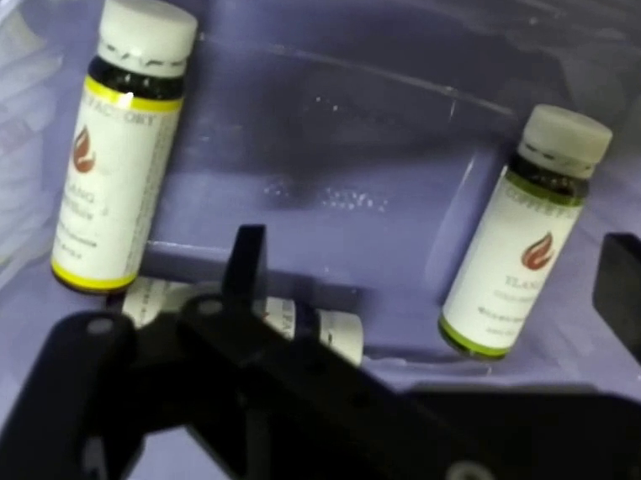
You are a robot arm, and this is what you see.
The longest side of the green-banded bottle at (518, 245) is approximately 79 millimeters.
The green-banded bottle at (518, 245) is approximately 24 millimeters in width.
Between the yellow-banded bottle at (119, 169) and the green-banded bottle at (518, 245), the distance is 111 millimeters.
